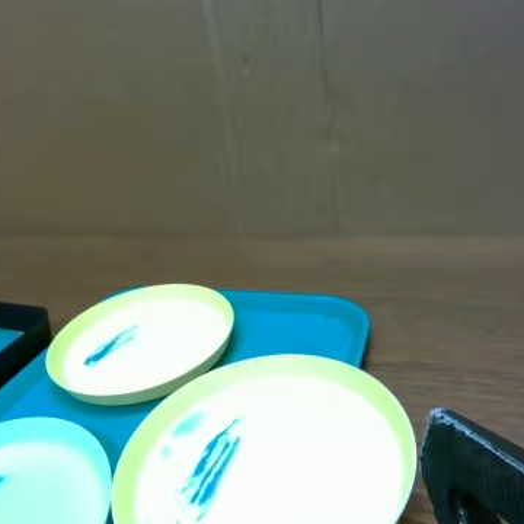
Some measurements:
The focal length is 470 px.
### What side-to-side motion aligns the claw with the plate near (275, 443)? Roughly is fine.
right by 5 cm

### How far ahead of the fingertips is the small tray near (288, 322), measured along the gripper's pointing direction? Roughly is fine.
32 cm

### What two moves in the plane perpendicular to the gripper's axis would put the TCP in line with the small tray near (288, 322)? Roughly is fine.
right by 9 cm, down by 17 cm

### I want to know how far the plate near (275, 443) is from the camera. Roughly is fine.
31 cm

